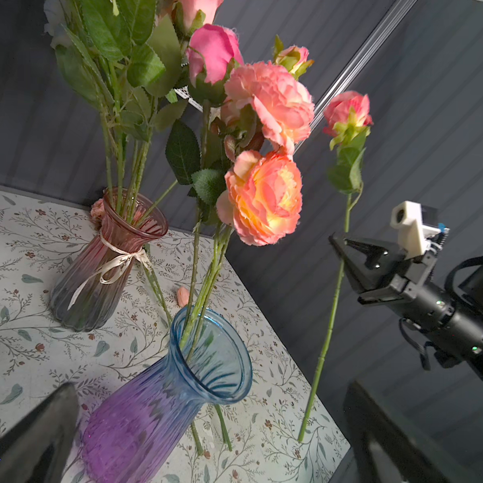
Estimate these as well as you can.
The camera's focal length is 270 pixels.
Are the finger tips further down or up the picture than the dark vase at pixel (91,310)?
Down
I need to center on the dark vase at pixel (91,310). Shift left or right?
Left
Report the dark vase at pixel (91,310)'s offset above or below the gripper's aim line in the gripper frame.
Down: 188 millimeters
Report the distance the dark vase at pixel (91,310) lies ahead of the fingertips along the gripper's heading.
269 millimeters
